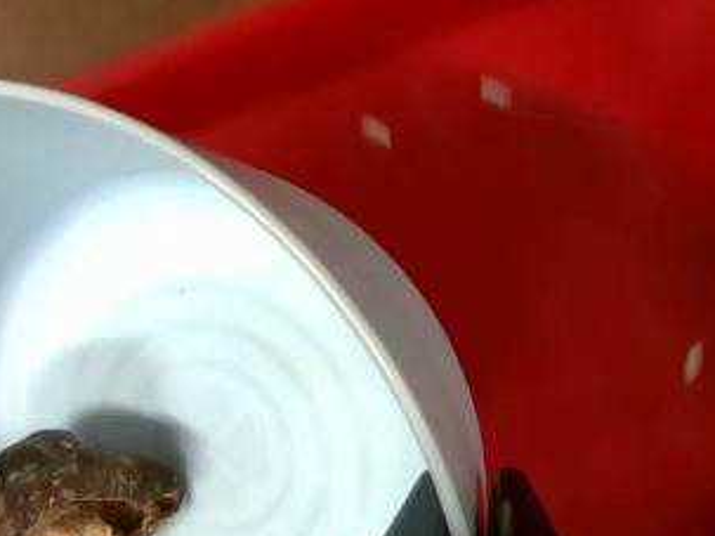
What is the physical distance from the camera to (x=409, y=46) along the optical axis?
0.158 meters

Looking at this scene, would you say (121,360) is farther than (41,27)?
No

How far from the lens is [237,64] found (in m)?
0.156

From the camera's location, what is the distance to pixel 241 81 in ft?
0.520

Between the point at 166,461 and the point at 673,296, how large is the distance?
10.5 cm

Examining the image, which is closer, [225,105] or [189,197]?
[189,197]

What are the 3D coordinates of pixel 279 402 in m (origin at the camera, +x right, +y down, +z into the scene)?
(-0.013, 0.023, 0.139)

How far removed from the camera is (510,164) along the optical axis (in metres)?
0.156

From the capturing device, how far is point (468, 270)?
0.158 meters

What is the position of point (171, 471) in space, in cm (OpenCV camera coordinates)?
(-3.3, 3.7, 14.8)

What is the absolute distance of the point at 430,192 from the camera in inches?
6.26

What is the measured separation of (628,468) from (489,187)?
0.066m

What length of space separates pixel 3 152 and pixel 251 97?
0.050 m

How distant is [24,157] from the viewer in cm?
12.9

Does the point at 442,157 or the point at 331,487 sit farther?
the point at 442,157

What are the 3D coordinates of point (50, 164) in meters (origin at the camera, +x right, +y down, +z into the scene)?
(-0.049, -0.017, 0.132)

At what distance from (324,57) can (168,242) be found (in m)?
0.049

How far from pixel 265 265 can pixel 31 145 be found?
40 millimetres

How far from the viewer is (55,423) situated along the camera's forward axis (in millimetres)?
156

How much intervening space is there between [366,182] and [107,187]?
50 millimetres

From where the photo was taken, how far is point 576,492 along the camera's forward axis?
0.157 m
